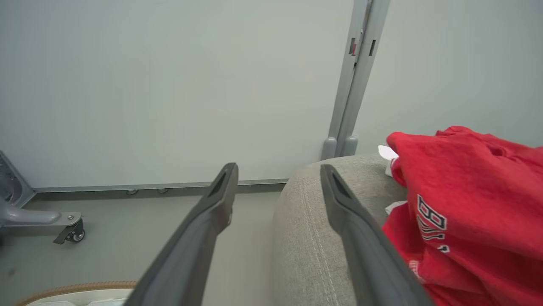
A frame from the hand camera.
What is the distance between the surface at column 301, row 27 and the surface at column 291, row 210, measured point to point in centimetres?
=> 39.1
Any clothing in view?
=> Yep
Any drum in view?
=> Nope
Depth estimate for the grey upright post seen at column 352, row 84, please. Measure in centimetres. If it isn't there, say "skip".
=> 54.3
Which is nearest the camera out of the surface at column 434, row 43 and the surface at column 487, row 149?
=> surface at column 487, row 149
